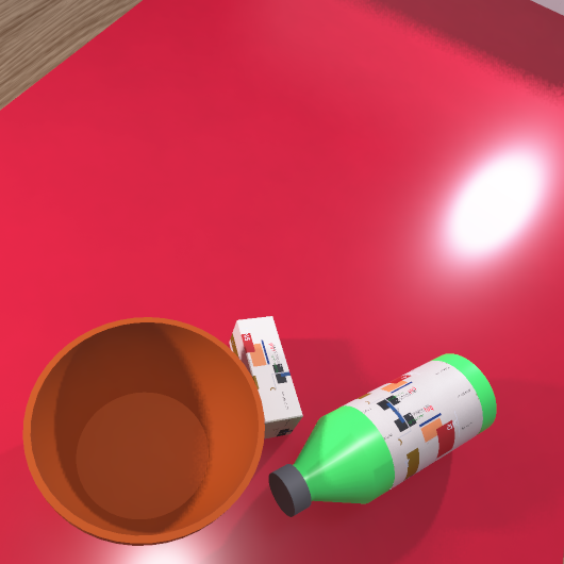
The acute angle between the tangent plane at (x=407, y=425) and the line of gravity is 82 deg.
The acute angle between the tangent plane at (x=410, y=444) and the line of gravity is 60 deg.
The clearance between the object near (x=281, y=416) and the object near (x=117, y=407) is 15 mm.
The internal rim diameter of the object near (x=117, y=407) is 131 mm.
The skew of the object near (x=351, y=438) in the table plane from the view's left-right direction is 31 deg.
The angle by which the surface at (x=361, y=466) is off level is 38 deg.
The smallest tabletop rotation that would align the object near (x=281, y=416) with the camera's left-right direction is 74 deg.
